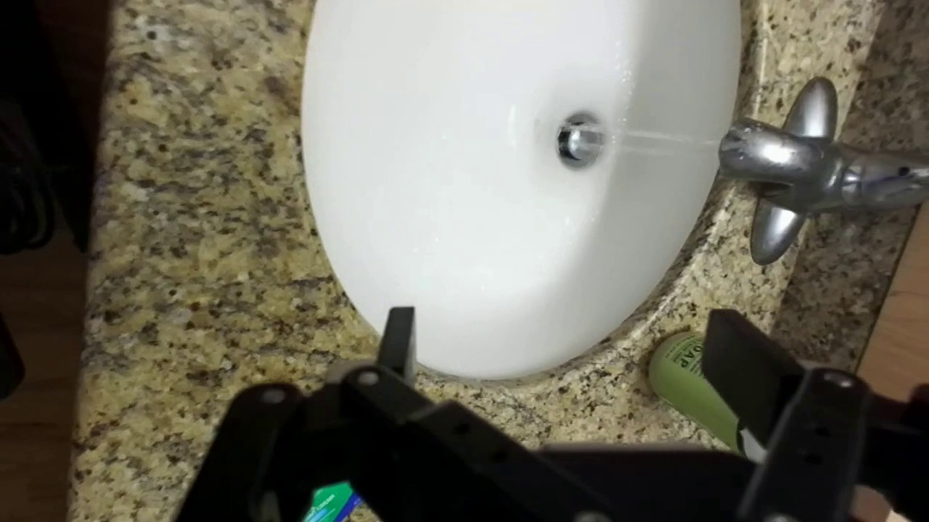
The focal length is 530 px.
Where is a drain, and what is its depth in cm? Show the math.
Location: (580, 141)
Endpoints: (562, 159), (599, 122)
Span in pixels = sqrt((599 - 562)^2 + (159 - 122)^2) = 52 px
Actual span ≈ 5.6 cm
Depth = focal length * actual span / span in pixels = 530 * 5.6 / 52 = 57.1 cm
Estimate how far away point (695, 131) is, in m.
0.487
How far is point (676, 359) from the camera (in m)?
0.434
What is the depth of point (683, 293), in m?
0.459
